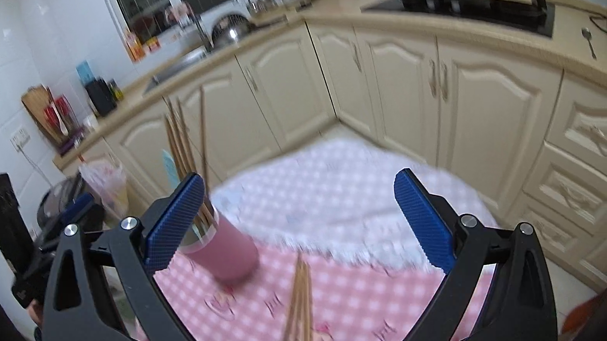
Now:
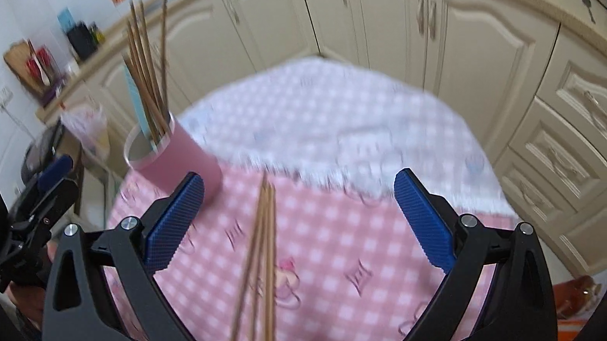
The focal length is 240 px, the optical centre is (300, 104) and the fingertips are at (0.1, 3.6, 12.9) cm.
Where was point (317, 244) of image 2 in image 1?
[348, 310]
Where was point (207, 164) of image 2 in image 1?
[243, 243]
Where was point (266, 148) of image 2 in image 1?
[299, 230]
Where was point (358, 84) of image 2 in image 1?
[379, 167]
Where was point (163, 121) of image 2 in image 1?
[208, 212]
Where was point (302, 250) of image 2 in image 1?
[335, 316]
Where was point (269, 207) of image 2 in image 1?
[305, 281]
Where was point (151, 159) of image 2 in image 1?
[198, 248]
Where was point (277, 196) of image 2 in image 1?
[312, 273]
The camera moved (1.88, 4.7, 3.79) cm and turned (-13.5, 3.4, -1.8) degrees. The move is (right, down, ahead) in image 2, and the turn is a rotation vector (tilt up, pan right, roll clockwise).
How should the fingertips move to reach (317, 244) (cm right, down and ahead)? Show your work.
Match in image 1: (348, 310)
Lens distortion: too large to triangulate
Estimated depth ≈ 21.0 cm
Right of the camera ≈ 1.7 cm
Down from the camera ≈ 14.0 cm
From the fingertips = (right, down, depth) − fingertips = (1.7, 14.0, 21.0) − (0.1, 3.6, 12.9) = (1.6, 10.4, 8.1) cm
Between the fingers? no
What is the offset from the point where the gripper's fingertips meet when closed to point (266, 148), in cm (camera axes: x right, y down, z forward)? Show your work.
Match in image 1: (299, 230)
Lens distortion: large, but it mostly cancels out here
Without the rotation = (299, 230) rotated by (13.5, -3.4, 1.8) degrees = (283, 165)
Parallax in x = 283 − 266 = 17 px
Pixels from centre = 283 − 300 = -17 px
Depth = (focal length × move right − pixels from centre × move ahead) / parallax = (240 × 1.88 − (-17) × 3.79) / 17 = (451.2 − (-64.43)) / 17 = 515.63 / 17 = 30.3 cm
Right of the camera = (x − centre x) × depth / focal length = (266 − 300) × 30.3 / 240 = -4.3 cm
Down from the camera = (y − centre y) × depth / focal length = (148 − 104) × 30.3 / 240 = 5.6 cm
From the fingertips = (right, down, depth) − fingertips = (-4.3, 5.6, 30.3) − (0.1, 3.6, 12.9) = (-4.4, 2.0, 17.4) cm
Between the fingers? no
